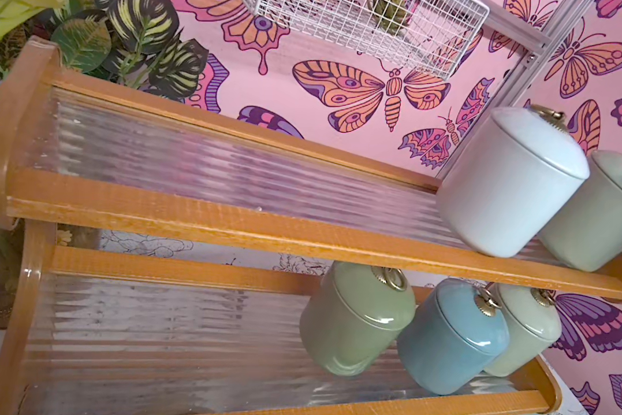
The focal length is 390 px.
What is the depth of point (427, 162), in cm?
91.6
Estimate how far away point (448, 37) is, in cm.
66.9
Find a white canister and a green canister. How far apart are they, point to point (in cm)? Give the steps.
White canister: at (514, 177), depth ≈ 24.5 cm
Green canister: at (360, 310), depth ≈ 28.4 cm
Gap across the image ≈ 12.7 cm
Depth gap = 28.4 − 24.5 = 3.9 cm
Distance = √(gap across the image² + depth gap²) = √(12.7² + 3.9²) = 13.3 cm
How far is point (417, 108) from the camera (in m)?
0.773
